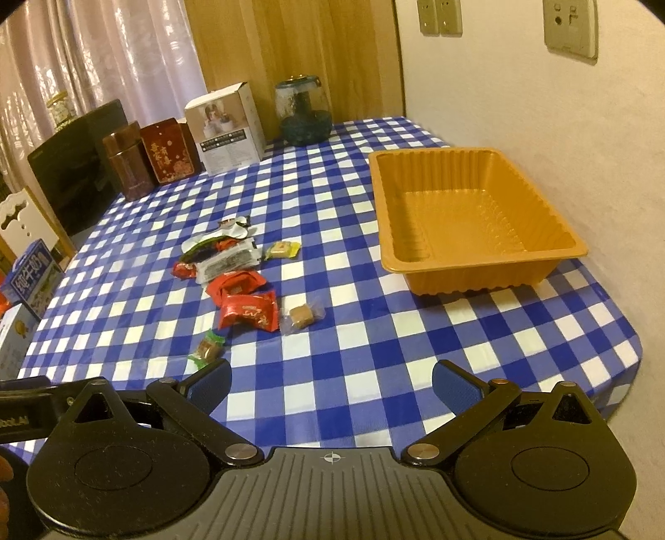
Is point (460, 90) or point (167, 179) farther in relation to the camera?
point (167, 179)

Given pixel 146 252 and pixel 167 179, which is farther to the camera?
pixel 167 179

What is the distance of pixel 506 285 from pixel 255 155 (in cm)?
58.7

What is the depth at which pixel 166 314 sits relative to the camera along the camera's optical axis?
1.187 ft

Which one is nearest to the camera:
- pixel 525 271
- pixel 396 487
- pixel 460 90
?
pixel 396 487

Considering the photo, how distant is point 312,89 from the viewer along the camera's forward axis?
0.595 meters

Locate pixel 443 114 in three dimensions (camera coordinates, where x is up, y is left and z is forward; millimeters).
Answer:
(377, -243, 569)

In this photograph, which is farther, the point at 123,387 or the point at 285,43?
the point at 285,43

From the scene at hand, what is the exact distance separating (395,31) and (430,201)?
557 millimetres

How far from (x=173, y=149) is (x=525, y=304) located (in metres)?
0.767

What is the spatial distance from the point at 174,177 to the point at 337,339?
64.7 centimetres

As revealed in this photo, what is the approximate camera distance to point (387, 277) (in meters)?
0.342

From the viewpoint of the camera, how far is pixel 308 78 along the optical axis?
0.585 metres

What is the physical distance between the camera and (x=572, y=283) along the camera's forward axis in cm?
28.4

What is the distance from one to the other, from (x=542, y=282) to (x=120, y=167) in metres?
0.880

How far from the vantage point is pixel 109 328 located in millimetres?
356

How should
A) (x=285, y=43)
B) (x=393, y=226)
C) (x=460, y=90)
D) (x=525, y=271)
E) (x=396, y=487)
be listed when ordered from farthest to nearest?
1. (x=285, y=43)
2. (x=460, y=90)
3. (x=393, y=226)
4. (x=525, y=271)
5. (x=396, y=487)

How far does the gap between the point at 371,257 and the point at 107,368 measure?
0.361 metres

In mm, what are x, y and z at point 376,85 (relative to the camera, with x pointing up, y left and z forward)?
(540, -120, 701)

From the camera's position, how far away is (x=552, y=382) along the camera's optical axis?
0.215 metres

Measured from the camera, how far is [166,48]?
3.435 feet

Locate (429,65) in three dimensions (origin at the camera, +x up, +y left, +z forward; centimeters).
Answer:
(49.2, -21.8, 53.6)

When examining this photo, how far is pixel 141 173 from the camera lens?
64.2cm
